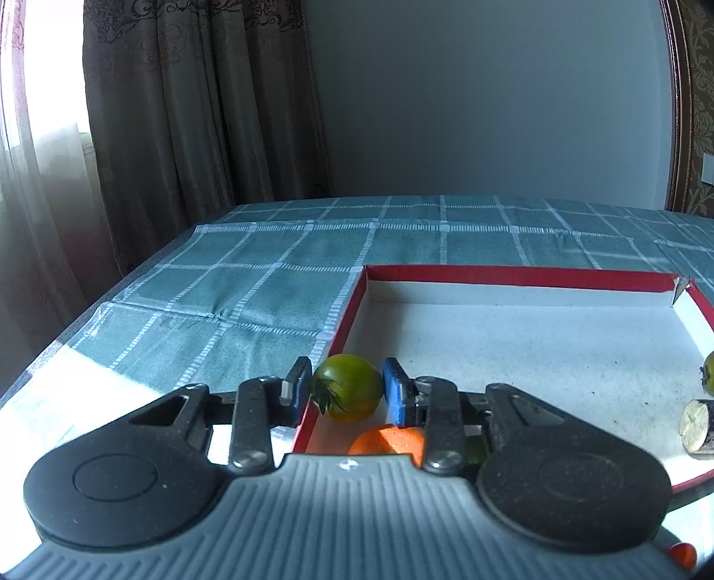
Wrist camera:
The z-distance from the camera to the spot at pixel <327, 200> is 57.0 cm.
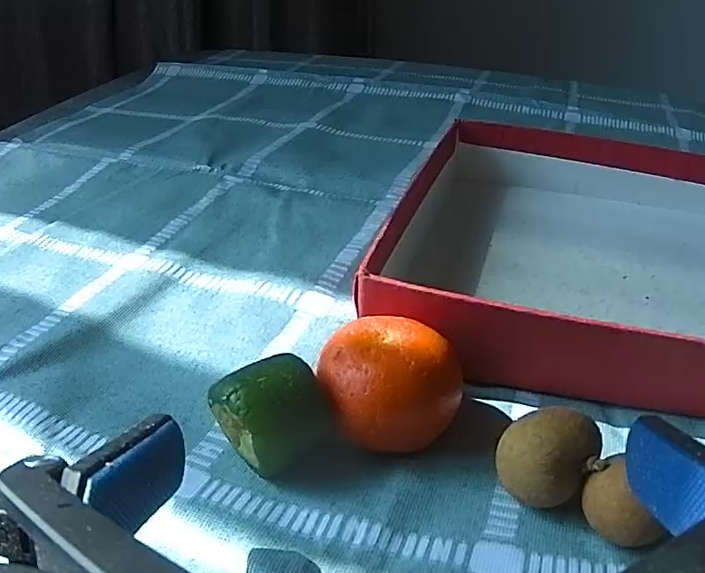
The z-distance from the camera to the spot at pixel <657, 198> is 34.8 cm.
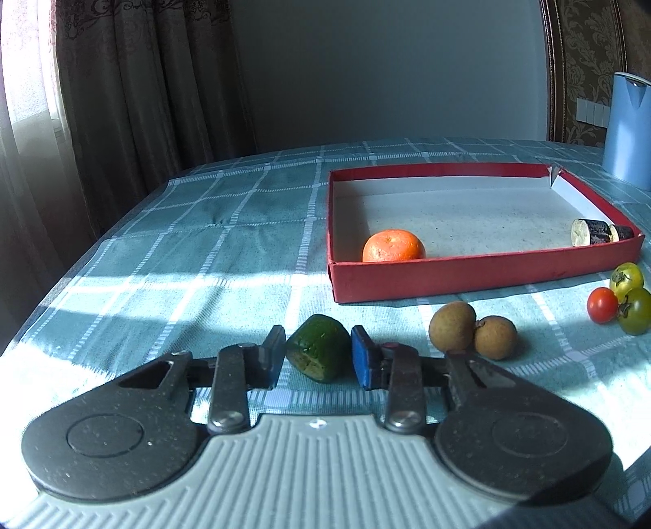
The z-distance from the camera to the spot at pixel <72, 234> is 57.8 cm.
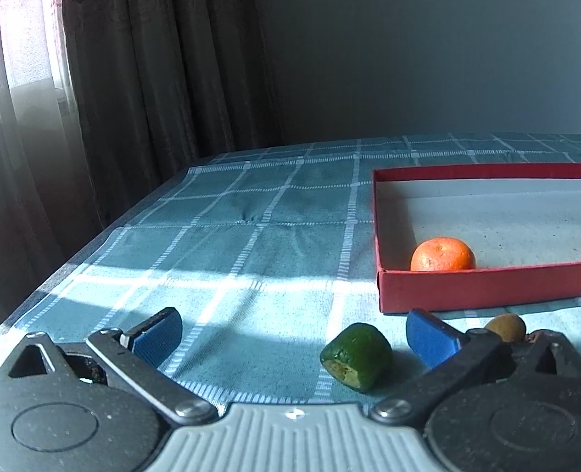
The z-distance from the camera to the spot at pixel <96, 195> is 66.8 cm.
